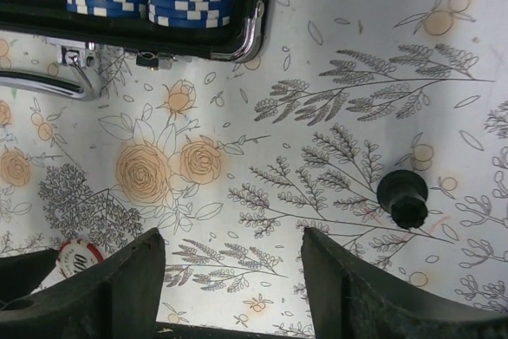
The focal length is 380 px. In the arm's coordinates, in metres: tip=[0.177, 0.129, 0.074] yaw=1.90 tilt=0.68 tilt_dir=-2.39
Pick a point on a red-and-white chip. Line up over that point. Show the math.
Red-and-white chip: at (81, 255)
Going straight down, the gripper lands at: (274, 190)
Gap right in the image ≈ -0.140 m
Gap up in the image ≈ -0.060 m
Image right, in the arm's axes = (cos(yaw), sin(yaw)) = (cos(1.90), sin(1.90)) = (-0.323, 0.946)
Image up, in the arm's axes = (-sin(yaw), cos(yaw)) = (-0.946, -0.323)
Move = gap right × image right + gap up × image up = -0.140 × (-0.323, 0.946) + (-0.060) × (-0.946, -0.323) = (0.102, -0.113) m
Target = tip + move = (0.177, 0.129) + (0.102, -0.113) = (0.279, 0.016) m
Length of the move = √(0.102² + (-0.113)²) = 0.152 m
Lined up to begin with (within 0.02 m)? 0.152 ≥ 0.02, so no
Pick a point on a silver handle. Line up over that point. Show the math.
Silver handle: at (81, 90)
Going straight down, the gripper lands at: (274, 190)
Gap right in the image ≈ -0.117 m
Gap up in the image ≈ 0.056 m
Image right, in the arm's axes = (cos(yaw), sin(yaw)) = (cos(1.90), sin(1.90)) = (-0.323, 0.946)
Image up, in the arm's axes = (-sin(yaw), cos(yaw)) = (-0.946, -0.323)
Move = gap right × image right + gap up × image up = -0.117 × (-0.323, 0.946) + 0.056 × (-0.946, -0.323) = (-0.015, -0.129) m
Target = tip + move = (0.177, 0.129) + (-0.015, -0.129) = (0.162, 0.000) m
Length of the move = √((-0.015)² + (-0.129)²) = 0.130 m
Lined up to begin with (within 0.02 m)? 0.130 ≥ 0.02, so no
